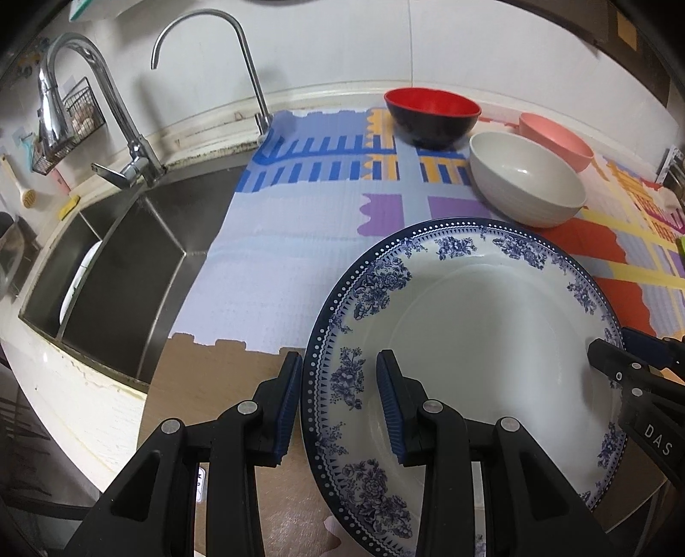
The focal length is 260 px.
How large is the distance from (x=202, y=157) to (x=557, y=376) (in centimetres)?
53.3

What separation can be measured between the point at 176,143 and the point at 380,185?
1.438ft

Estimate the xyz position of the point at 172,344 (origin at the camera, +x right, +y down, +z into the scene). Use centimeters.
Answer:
(-13.0, 4.2, 17.3)

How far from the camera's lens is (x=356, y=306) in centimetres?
12.8

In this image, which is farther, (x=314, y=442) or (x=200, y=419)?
(x=200, y=419)

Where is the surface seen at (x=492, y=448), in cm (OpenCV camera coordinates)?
(4.9, 5.0, 6.2)

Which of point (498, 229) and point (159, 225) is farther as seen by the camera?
point (159, 225)

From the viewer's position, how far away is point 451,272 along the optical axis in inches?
6.12

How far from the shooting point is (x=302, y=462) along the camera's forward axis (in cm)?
12.1

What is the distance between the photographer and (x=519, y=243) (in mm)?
147

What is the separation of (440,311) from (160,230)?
1.704 feet

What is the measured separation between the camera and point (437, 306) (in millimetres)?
150

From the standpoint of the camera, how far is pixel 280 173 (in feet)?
0.888

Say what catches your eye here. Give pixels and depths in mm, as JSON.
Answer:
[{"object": "steel sink", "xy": [129, 266], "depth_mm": 356}]

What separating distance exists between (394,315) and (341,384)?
0.050 metres

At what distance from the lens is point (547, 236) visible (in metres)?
0.182

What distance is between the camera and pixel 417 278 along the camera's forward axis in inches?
5.96

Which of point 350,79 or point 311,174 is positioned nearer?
point 311,174
